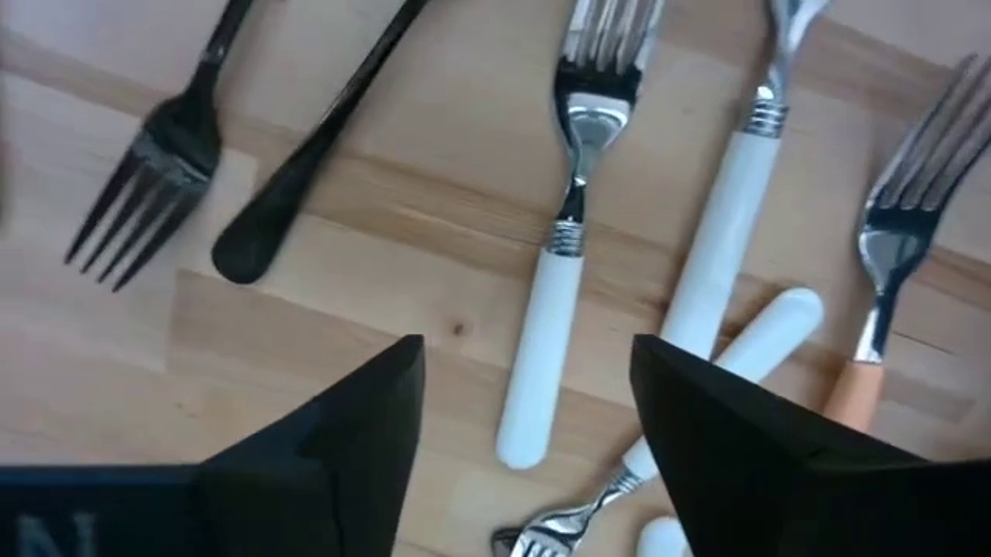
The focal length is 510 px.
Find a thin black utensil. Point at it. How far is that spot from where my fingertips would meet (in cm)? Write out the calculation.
Where the fingertips would meet: pixel (541, 361), depth ≈ 10.9 cm
Thin black utensil: pixel (163, 175), depth ≈ 15.3 cm
Forward = object depth - fingertip depth = 15.3 - 10.9 = 4.4 cm
Right of the fingertips ≈ -11.1 cm
Down from the fingertips ≈ -4.9 cm
Straight-line distance = √(forward² + right² + down²) = √(4.4² + (-11.1)² + (-4.9)²) = 12.9 cm
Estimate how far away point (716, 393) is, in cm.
7.8
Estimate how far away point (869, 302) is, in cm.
16.3
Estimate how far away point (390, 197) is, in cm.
15.5
